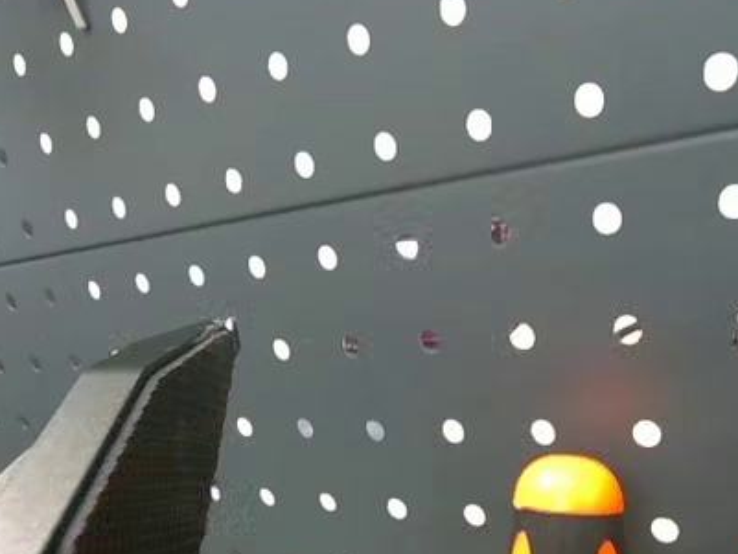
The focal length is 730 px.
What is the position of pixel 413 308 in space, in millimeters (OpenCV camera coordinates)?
(11, 8, 181)

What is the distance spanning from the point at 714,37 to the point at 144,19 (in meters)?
0.152

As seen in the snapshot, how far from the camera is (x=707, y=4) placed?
0.410 ft

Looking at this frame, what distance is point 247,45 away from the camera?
18.9cm

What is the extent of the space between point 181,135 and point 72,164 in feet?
0.173

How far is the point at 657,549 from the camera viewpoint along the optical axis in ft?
0.526

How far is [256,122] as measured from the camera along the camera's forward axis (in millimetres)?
195

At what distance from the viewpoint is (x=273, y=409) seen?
0.222m

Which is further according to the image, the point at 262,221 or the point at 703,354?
the point at 262,221

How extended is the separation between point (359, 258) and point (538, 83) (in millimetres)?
65

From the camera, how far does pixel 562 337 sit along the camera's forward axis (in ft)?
0.522

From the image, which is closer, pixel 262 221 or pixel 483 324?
pixel 483 324

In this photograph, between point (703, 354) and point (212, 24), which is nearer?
point (703, 354)

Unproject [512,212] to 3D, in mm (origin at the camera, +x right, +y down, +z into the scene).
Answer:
(32, -14, 159)

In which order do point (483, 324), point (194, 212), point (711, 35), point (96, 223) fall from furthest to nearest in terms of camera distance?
point (96, 223)
point (194, 212)
point (483, 324)
point (711, 35)

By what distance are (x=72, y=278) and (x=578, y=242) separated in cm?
18.3

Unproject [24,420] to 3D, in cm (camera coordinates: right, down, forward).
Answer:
(-13.9, 5.9, 30.7)

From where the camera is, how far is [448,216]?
0.169 meters

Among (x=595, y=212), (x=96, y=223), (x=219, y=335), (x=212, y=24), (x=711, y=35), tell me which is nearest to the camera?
(x=219, y=335)

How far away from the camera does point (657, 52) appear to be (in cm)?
13.2

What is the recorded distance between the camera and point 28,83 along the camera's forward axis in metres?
0.244

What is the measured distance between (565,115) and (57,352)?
213 millimetres

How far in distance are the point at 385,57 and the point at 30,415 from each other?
0.221 meters
